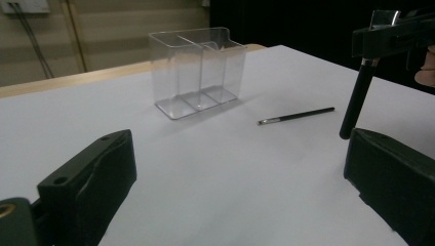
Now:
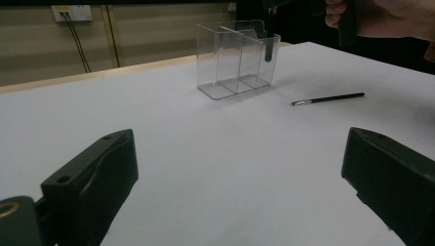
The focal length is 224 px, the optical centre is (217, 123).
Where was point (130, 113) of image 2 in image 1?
[68, 141]
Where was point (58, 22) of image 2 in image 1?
[7, 13]
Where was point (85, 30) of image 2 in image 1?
[41, 23]
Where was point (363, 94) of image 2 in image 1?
[333, 109]
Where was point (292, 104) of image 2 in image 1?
[259, 123]
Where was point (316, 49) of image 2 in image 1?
[288, 54]
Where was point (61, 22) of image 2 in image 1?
[9, 13]
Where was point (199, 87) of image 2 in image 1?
[157, 103]
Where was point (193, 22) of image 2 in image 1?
[165, 17]
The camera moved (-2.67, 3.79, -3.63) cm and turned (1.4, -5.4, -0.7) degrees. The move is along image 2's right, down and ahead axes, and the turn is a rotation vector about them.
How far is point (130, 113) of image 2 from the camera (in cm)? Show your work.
In image 1: (68, 141)
Lens distortion: small
Corrected for the turn = (68, 141) rotated by (-1.4, 5.4, 0.7) degrees = (96, 144)
Disparity in x = 96 - 130 = -34 px
Pixels from centre = 96 - 217 = -121 px
Depth = (focal length * move right - pixels from centre * move ahead) / disparity = (224 * (-2.67) - (-121) * (-3.63)) / (-34) = (-598.08 - 439.23) / (-34) = -1037.31 / (-34) = 30.5 cm
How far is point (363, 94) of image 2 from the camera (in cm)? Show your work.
In image 1: (333, 109)
Lens distortion: small
Corrected for the turn = (333, 109) rotated by (-1.4, 5.4, 0.7) degrees = (361, 115)
Disparity in y = 115 - 94 = 21 px
Pixels from centre = 115 - 123 = -8 px
Depth = (focal length * move down - pixels from centre * move ahead) / disparity = (224 * 3.79 - (-8) * (-3.63)) / 21 = (848.96 - 29.04) / 21 = 819.92 / 21 = 39.0 cm
